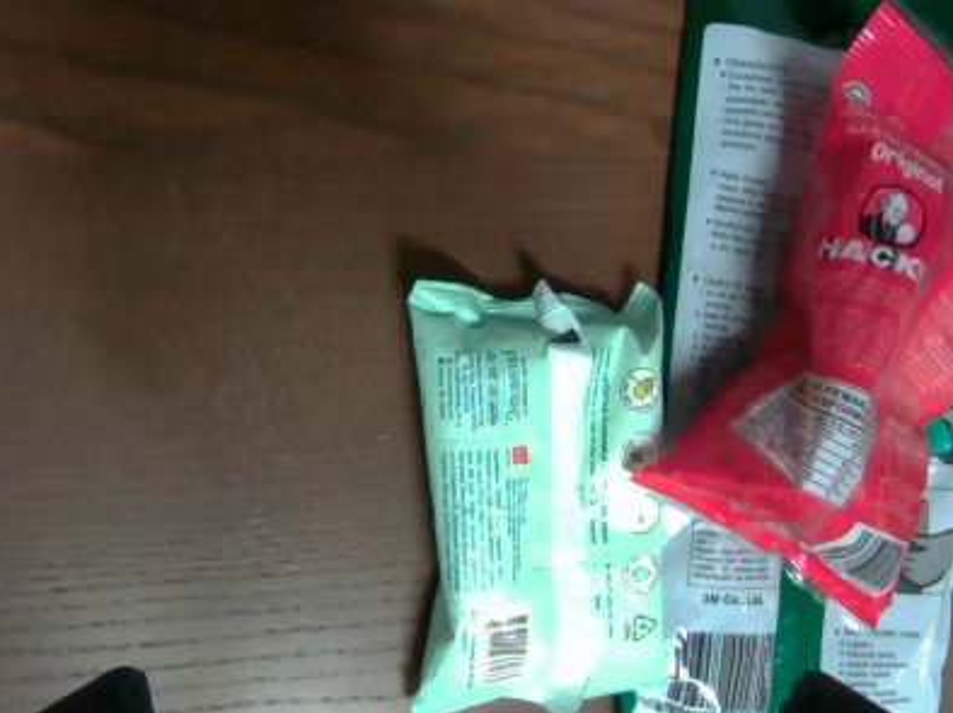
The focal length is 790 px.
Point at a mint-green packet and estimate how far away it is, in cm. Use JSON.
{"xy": [538, 366], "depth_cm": 22.1}
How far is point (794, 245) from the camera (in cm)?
23.6
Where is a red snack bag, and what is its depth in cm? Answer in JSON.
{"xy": [930, 267], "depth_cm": 21.3}
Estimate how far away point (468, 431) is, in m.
0.218
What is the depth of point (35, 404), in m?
0.210
